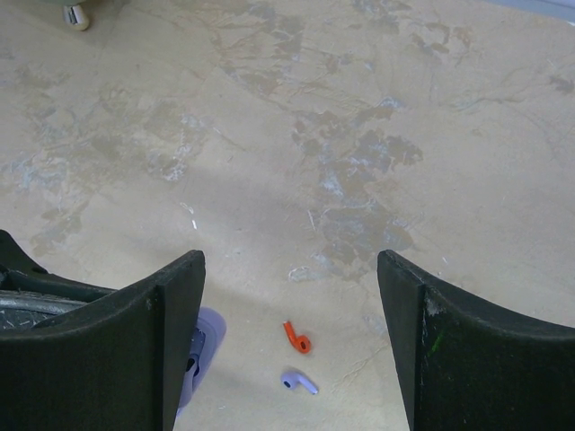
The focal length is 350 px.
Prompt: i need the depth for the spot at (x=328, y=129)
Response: The spot at (x=328, y=129) sits about 35.0 centimeters away.

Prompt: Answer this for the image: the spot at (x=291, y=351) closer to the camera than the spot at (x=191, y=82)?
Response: yes

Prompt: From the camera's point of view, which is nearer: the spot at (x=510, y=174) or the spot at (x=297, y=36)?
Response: That's the spot at (x=510, y=174).

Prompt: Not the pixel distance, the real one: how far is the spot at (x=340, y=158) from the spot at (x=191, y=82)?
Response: Close to 18.2 centimeters.

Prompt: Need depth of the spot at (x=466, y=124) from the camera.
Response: 33.5 centimeters or so.

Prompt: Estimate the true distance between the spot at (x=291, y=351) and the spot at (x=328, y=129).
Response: I get 21.2 centimeters.

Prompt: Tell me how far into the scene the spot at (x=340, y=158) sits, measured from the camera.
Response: 34.2 centimeters, roughly.

